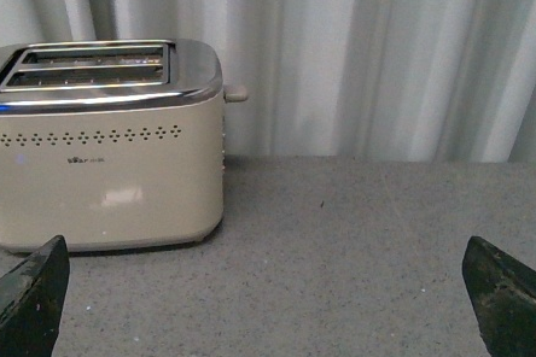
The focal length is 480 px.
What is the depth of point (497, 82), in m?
0.618
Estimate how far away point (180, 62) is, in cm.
47.5
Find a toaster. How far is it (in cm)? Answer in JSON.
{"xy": [89, 147], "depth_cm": 42.6}
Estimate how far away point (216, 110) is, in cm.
44.0
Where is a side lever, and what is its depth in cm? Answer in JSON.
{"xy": [236, 92], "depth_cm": 52.1}
